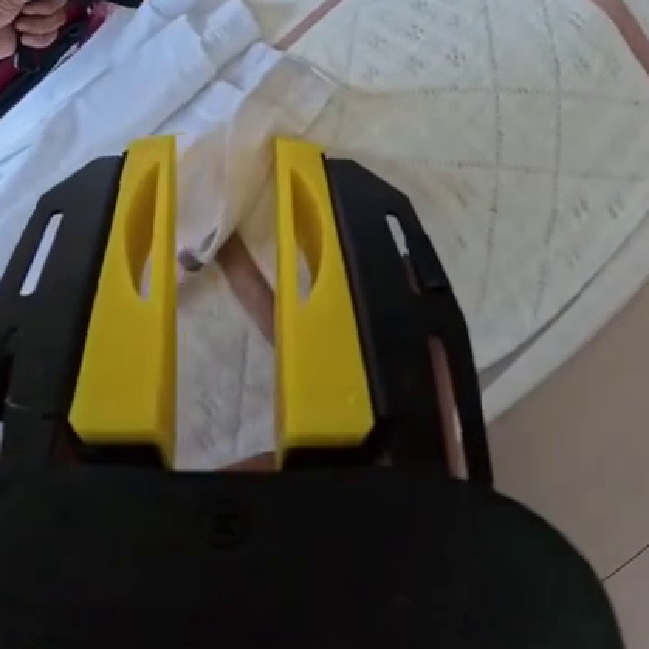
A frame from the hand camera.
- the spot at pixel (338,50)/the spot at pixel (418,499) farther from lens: The spot at pixel (338,50)
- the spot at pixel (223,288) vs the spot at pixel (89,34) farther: The spot at pixel (89,34)
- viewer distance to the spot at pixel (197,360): 0.17 meters
